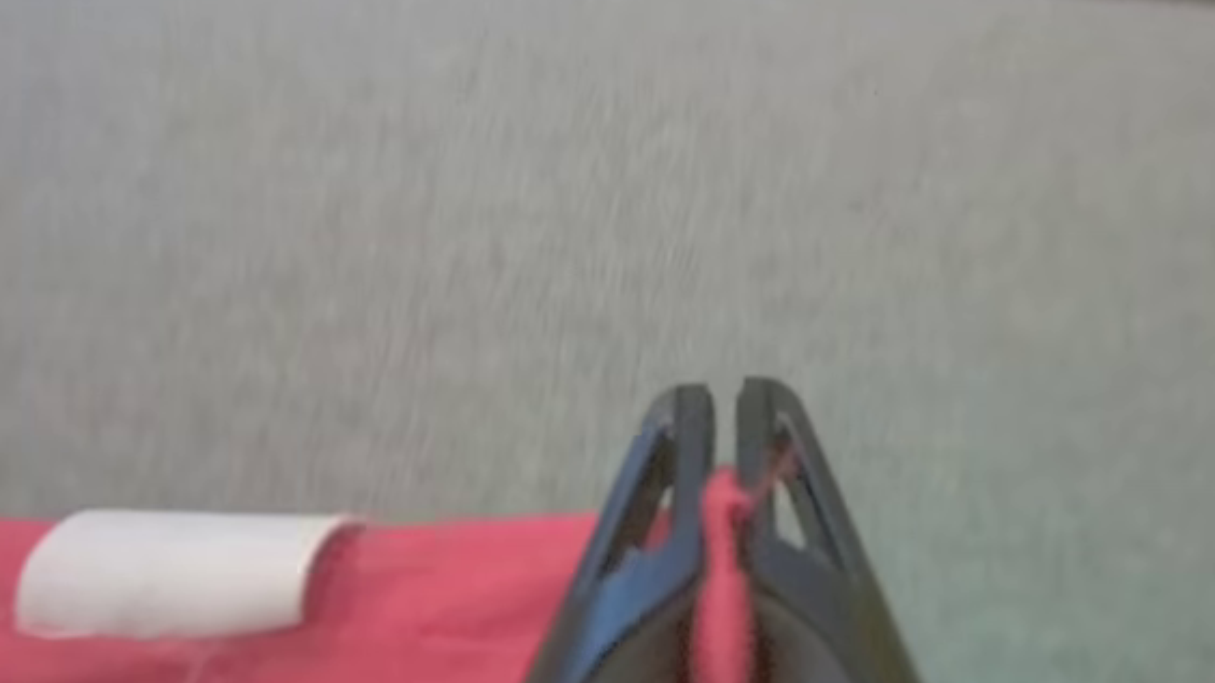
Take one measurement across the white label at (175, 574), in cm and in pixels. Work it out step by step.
Actual span ~ 3.8 cm
Opposite edges: (21, 571), (309, 578)
Span in the image = sqrt((309 - 21)**2 + (578 - 571)**2) = 288 px
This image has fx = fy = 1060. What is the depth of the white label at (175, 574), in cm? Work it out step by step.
Depth = focal length * actual span / span in the image = 1060 * 3.8 / 288 = 14.0 cm
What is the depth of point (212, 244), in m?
0.18
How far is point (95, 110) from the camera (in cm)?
19.6
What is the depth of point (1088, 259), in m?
0.19
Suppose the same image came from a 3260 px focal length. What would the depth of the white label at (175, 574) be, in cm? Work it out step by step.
Depth = focal length * actual span / span in the image = 3260 * 3.8 / 288 = 43.0 cm
